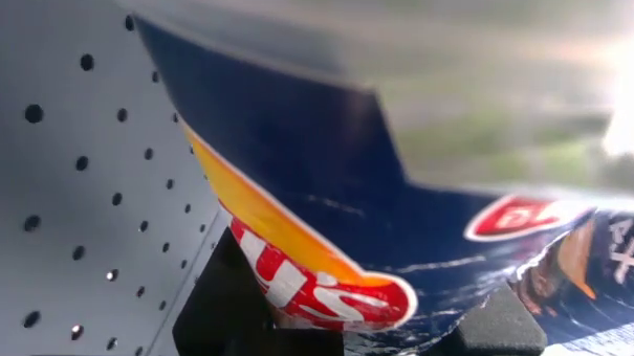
**Question:** what depth is the spot at 129,212 at
Give it in centimeters.
**Answer:** 14.4

**Question:** what depth is the spot at 47,275 at
Give it in centimeters.
**Answer:** 11.2

**Question:** what depth is the spot at 42,169 at
Give it in centimeters.
**Answer:** 10.5

**Question:** what depth is the spot at 114,301 at
Give it in centimeters.
**Answer:** 14.6

**Question:** what depth is the spot at 123,126 at
Give it in centimeters.
**Answer:** 13.3

**Question:** what depth is the spot at 177,250 at
Give it in centimeters.
**Answer:** 18.6

**Question:** What depth does the camera see the spot at 22,342 at, in centimeters?
**Answer:** 10.8

